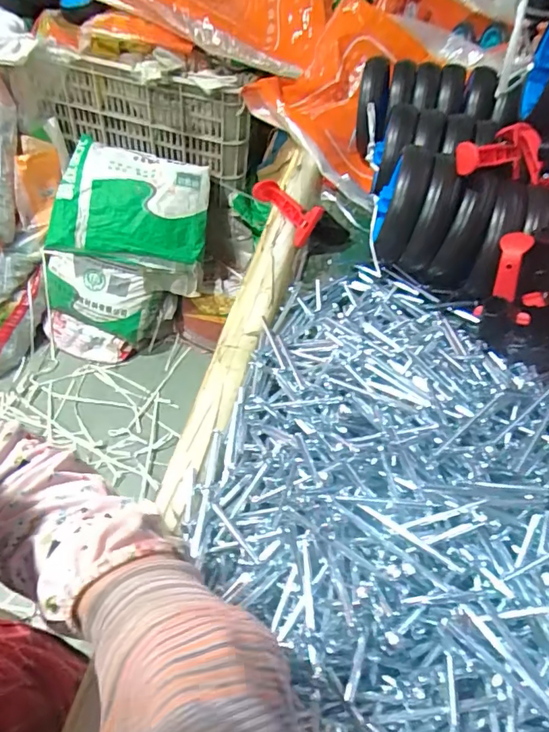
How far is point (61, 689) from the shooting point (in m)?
0.431

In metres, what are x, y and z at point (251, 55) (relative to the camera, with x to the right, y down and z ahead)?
(-0.046, -0.609, 0.997)

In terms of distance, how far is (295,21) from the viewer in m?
1.119

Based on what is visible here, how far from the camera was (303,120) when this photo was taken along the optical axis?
2.700 feet

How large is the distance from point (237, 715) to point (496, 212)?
0.526 m

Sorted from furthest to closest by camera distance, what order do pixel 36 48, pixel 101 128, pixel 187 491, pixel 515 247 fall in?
1. pixel 101 128
2. pixel 36 48
3. pixel 515 247
4. pixel 187 491

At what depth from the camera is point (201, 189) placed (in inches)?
46.98

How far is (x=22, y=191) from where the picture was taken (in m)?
1.310

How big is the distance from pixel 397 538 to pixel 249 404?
7.49 inches

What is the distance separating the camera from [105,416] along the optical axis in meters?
1.282

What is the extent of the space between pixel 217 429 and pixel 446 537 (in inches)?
8.34

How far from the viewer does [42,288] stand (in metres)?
1.331

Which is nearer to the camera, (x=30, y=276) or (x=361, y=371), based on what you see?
(x=361, y=371)

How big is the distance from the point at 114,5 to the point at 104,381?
870mm

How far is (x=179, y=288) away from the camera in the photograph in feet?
4.169

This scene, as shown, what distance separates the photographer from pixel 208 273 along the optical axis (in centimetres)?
135.5

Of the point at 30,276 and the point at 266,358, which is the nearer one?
the point at 266,358

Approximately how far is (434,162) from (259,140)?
2.464 ft

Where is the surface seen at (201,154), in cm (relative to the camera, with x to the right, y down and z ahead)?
(-17.8, -51.7, 123.8)

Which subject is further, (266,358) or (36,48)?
(36,48)

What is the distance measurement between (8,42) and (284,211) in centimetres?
89.1

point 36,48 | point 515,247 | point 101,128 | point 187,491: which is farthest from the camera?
point 101,128

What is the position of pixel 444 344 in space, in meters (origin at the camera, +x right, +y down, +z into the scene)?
(0.168, -0.022, 0.501)
